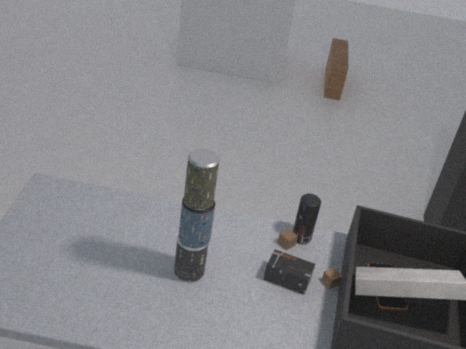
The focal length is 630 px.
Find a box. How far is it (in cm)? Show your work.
Position in the image: (289, 271)
Opposite edges: (267, 263), (310, 279)
Span in the image = sqrt((310 - 267)^2 + (279 - 263)^2) = 46 px
Physical span: about 10.8 cm
Distance = focal length * physical span / span in the image = 630 * 10.8 / 46 = 147.9 cm
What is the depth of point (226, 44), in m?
4.11
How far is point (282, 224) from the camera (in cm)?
170.4
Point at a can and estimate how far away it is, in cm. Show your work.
Position in the image: (196, 226)
Opposite edges: (180, 221), (212, 225)
Span in the image = sqrt((212 - 180)^2 + (225 - 221)^2) = 32 px
Physical span: about 7.1 cm
Distance = focal length * physical span / span in the image = 630 * 7.1 / 32 = 139.8 cm
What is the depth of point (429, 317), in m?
1.49
